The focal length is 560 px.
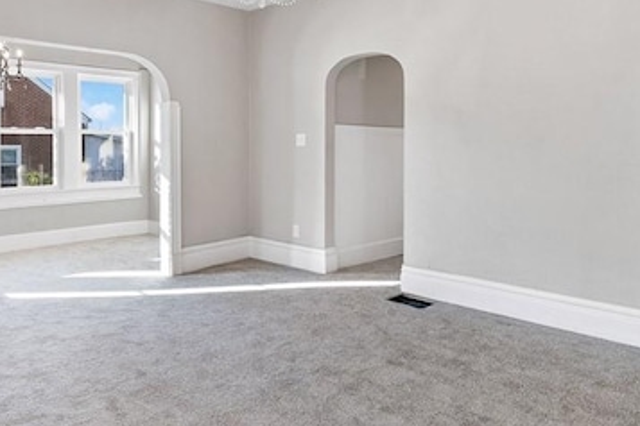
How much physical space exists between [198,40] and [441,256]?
3.15 m

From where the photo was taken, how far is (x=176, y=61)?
5.30 metres

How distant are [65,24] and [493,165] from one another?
12.0 feet

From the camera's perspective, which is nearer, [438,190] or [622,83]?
[622,83]

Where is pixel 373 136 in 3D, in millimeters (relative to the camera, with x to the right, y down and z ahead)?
(571, -847, 6148)

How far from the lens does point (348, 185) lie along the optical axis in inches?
231

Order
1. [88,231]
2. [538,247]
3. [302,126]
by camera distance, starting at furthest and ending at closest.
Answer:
1. [88,231]
2. [302,126]
3. [538,247]

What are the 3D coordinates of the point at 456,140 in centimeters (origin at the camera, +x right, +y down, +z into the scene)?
(108, -60, 459)

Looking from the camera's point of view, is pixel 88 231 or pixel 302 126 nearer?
pixel 302 126

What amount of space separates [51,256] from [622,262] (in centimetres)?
542

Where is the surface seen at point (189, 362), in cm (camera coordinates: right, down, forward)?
(-78, 87, 335)

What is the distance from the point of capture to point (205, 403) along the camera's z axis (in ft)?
9.39

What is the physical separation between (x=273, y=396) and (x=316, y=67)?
3.41 m

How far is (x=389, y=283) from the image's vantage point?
5234mm

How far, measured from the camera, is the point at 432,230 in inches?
189

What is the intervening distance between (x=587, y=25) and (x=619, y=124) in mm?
695

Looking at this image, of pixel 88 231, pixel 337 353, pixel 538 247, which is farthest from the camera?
pixel 88 231

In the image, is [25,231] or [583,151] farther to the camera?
[25,231]

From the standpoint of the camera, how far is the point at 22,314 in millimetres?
4104

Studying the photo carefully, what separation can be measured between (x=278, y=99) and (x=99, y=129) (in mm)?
3017

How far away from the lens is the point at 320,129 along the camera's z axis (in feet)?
17.9

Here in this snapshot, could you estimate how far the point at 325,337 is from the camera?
3846 mm

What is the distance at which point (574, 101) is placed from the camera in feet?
13.1
